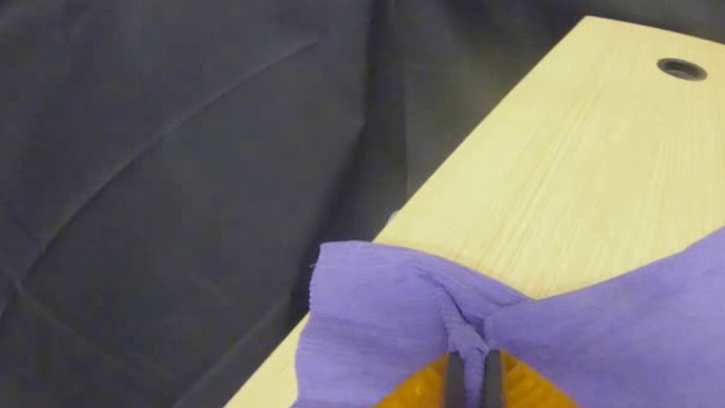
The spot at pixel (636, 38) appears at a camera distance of 0.370 m.
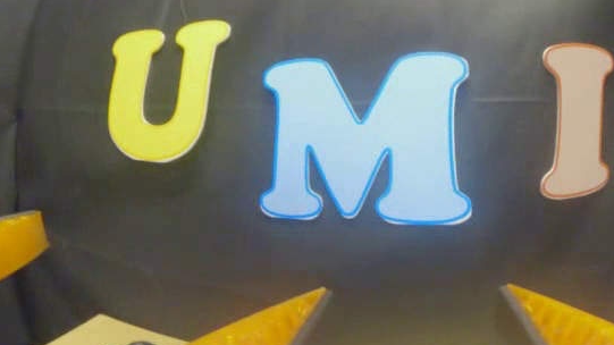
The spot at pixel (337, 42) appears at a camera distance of 0.596 m.
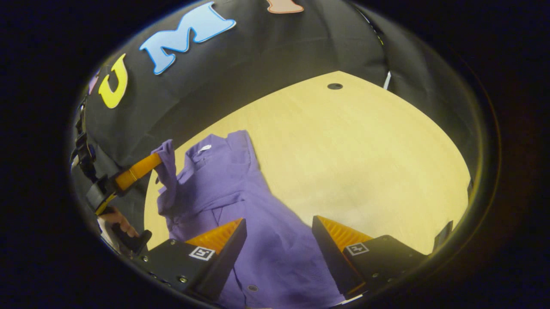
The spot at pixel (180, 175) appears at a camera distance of 0.400 m.
